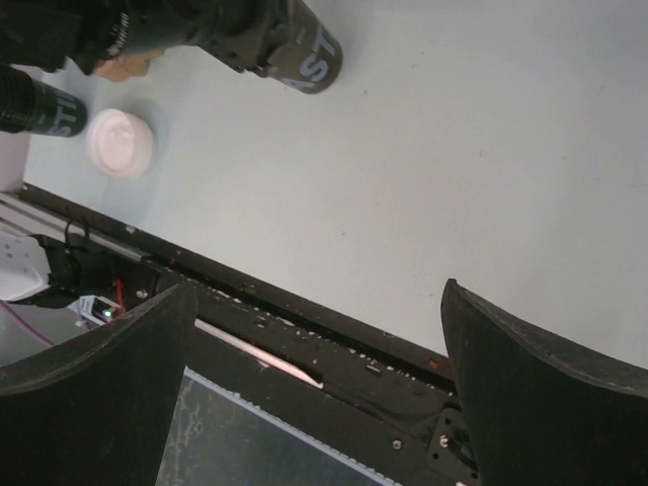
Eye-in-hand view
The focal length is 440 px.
Prompt: Verify: point (501, 394) has smaller depth from the camera than point (181, 456). Return a boolean.
Response: True

Prompt: How far back from the lens is point (469, 458)?
Response: Approx. 436 mm.

Prompt: Compute the depth of point (223, 189) in camera coordinates.
Response: Approx. 572 mm.

Prompt: ok so point (398, 118) and point (239, 409), which one is further away from the camera in this shot
Response: Point (239, 409).

Prompt: What's the depth to point (624, 55)?
Response: Approx. 389 mm.

Prompt: how far apart point (469, 458) and point (624, 55)
Response: Approx. 407 mm.

